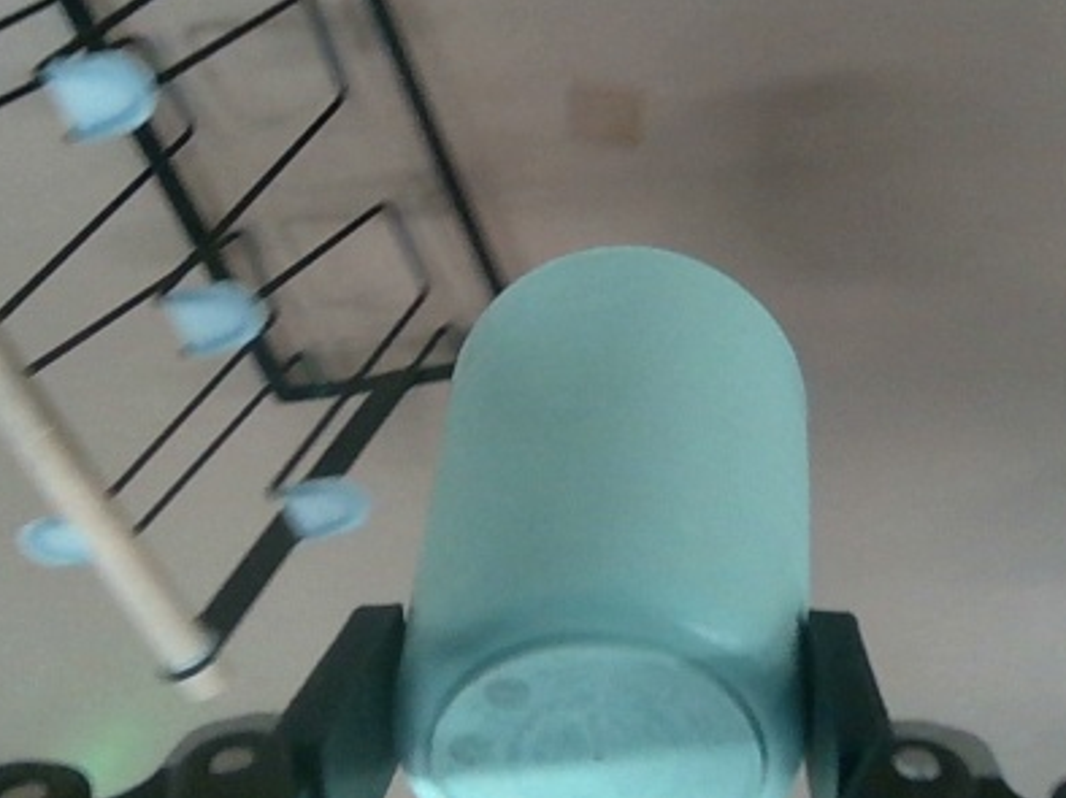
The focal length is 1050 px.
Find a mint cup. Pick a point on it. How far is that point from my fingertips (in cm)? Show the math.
Where the fingertips would meet: at (611, 661), depth: about 16.4 cm
Mint cup: at (607, 572), depth: about 13.7 cm
Forward = object depth - fingertip depth = 13.7 - 16.4 = -2.7 cm
Right of the fingertips: about 0.1 cm
Down from the fingertips: about -2.2 cm
Distance = sqrt(forward^2 + right^2 + down^2) = sqrt((-2.7)^2 + 0.1^2 + (-2.2)^2) = 3.5 cm
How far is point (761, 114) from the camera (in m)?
0.394
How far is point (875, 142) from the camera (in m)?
0.391
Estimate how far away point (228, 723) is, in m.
0.121
